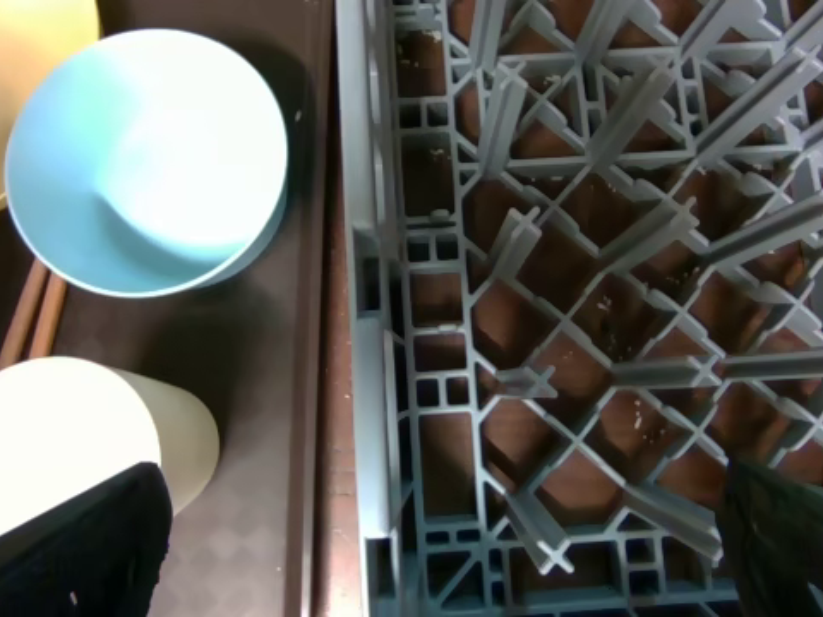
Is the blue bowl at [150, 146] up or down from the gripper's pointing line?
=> Up.
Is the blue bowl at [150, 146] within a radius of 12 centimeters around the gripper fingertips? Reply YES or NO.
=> NO.
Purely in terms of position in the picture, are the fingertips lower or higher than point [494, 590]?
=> Higher.
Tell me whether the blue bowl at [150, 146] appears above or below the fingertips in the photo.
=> Above.
